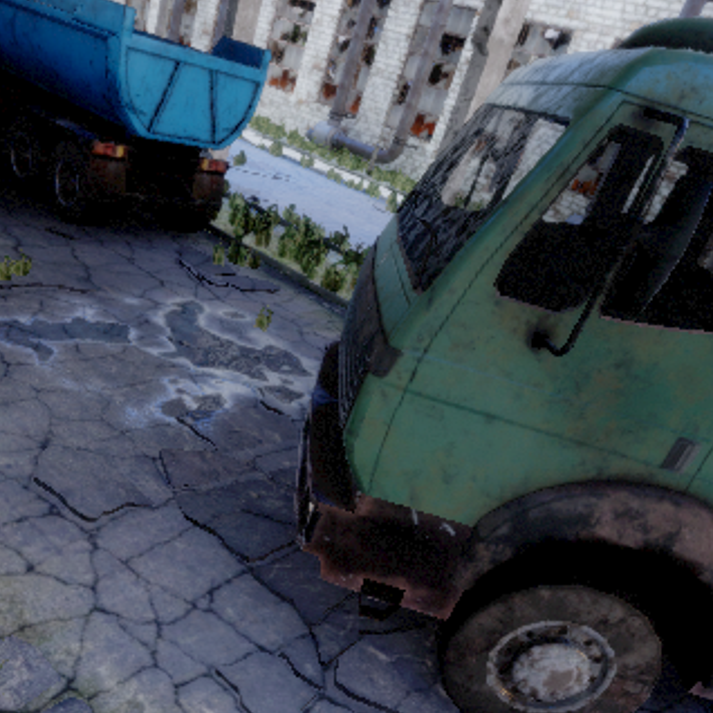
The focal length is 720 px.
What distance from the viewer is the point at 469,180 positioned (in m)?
33.5

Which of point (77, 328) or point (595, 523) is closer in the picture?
point (595, 523)

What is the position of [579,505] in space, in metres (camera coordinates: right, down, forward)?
(1.10, 0.78, 3.71)

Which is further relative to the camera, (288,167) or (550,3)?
(550,3)

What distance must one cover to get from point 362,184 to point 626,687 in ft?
79.1

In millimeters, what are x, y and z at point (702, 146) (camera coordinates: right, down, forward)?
(1348, -786, 3271)

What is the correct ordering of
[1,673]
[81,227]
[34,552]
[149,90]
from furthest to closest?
[81,227] > [149,90] > [34,552] > [1,673]

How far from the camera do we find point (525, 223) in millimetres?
3339

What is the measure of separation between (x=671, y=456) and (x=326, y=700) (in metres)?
2.39

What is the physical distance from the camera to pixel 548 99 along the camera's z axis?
3.83 meters

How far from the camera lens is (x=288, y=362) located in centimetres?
937

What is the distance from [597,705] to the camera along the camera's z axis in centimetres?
432

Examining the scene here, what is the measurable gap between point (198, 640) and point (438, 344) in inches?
95.6

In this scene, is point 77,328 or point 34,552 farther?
point 77,328

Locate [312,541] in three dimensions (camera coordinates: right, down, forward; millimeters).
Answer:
(-249, 1040, 3867)

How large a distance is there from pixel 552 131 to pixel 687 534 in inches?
1165

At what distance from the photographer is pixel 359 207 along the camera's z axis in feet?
77.5

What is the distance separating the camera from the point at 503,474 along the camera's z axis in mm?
3723

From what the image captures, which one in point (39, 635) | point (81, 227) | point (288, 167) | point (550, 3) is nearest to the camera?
point (39, 635)

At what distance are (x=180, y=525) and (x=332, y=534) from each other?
6.47 ft

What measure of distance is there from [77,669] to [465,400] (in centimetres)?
263

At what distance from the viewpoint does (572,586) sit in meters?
4.04

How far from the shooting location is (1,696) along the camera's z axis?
3363mm
